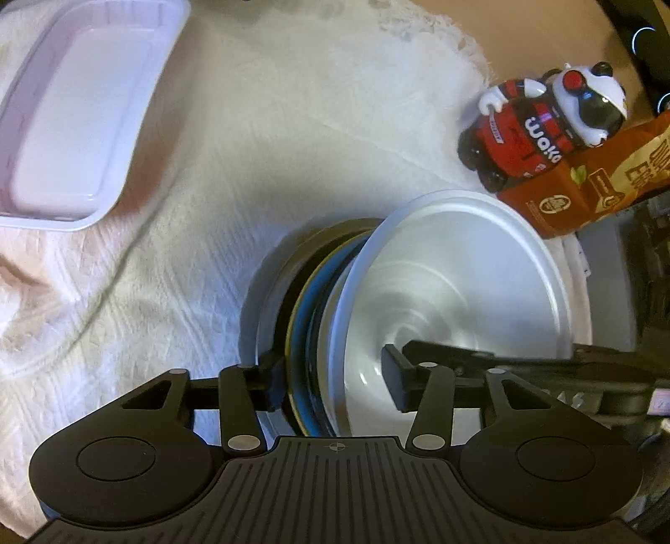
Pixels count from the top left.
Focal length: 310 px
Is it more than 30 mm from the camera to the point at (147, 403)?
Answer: Yep.
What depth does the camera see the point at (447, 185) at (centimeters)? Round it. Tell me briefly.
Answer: The point at (447, 185) lies at roughly 34 cm from the camera.
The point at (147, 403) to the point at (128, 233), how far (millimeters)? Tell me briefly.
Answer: As the crow flies, the point at (147, 403) to the point at (128, 233) is 132 mm.
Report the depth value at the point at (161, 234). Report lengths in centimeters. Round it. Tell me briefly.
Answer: The point at (161, 234) sits 18 cm from the camera.
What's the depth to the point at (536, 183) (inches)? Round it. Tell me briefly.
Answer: In camera coordinates, the point at (536, 183) has a depth of 13 in.
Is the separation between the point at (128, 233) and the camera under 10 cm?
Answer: Nope.
